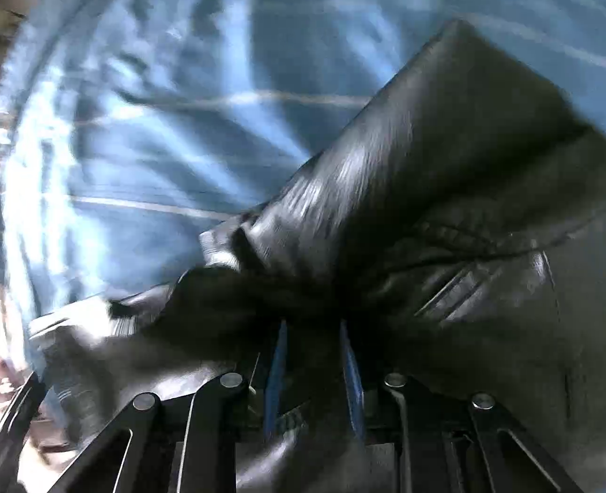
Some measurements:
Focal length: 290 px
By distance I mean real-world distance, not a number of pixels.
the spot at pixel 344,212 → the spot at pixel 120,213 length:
18cm
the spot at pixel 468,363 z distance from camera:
11cm
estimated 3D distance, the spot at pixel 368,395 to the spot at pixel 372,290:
6cm
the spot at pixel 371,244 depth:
12cm
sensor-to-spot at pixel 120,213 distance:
20cm
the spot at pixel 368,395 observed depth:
7cm
